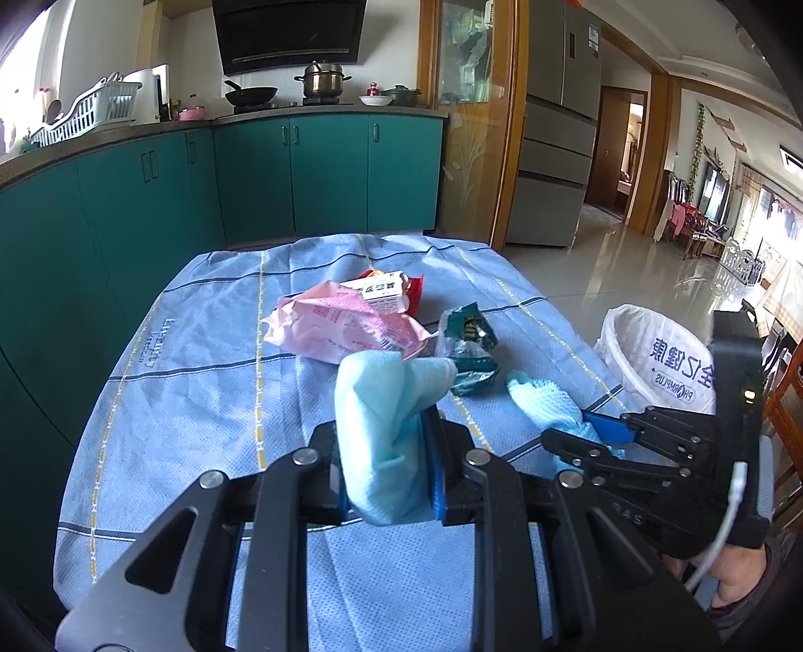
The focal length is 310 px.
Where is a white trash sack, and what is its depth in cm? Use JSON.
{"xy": [651, 354], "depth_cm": 42.5}
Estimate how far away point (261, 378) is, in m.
0.26
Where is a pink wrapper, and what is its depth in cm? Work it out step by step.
Pixel: (327, 322)
Endpoints: (277, 305), (418, 353)
Size in the image = √((418 - 277)² + (353 - 305)²) = 149 px
Actual size ≈ 11.6 cm
Distance = focal length · actual size / size in the image = 310 · 11.6 / 149 = 24.1 cm
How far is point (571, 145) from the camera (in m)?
1.49
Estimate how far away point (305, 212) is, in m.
1.64
